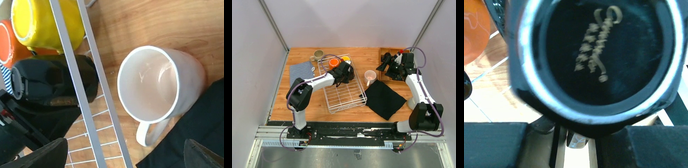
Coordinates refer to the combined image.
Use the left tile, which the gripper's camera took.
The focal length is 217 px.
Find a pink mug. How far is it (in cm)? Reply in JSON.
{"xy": [155, 84], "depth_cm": 32.4}
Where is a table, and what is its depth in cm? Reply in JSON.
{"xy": [180, 18], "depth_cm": 30.0}
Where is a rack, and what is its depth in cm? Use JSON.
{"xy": [99, 67], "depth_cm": 34.4}
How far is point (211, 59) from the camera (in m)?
0.28
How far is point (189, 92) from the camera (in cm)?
24.3
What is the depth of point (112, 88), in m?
0.40
